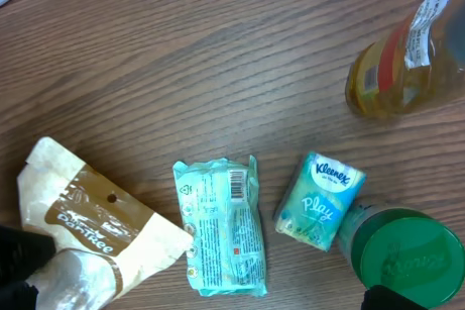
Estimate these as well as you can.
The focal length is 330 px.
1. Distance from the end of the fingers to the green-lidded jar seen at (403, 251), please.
6.9 inches.
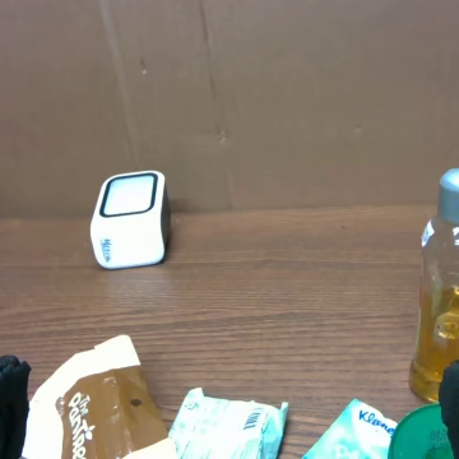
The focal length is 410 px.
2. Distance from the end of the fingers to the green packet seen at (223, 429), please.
8.0 inches.
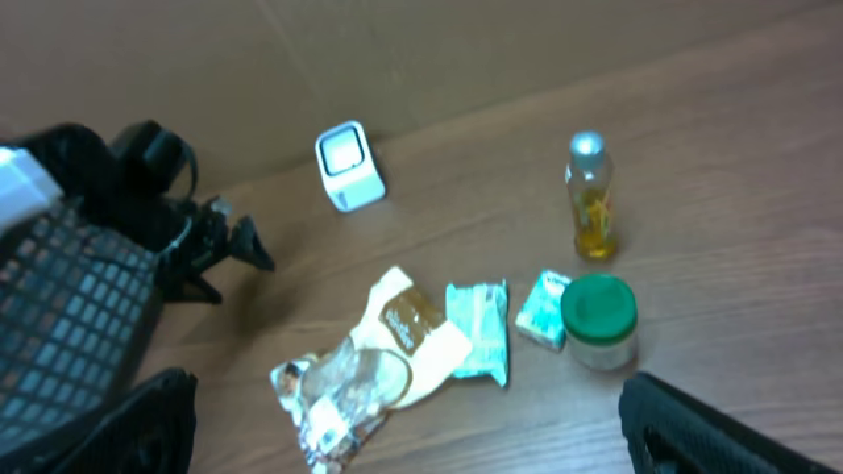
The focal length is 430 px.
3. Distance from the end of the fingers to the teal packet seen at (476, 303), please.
16.5 inches.
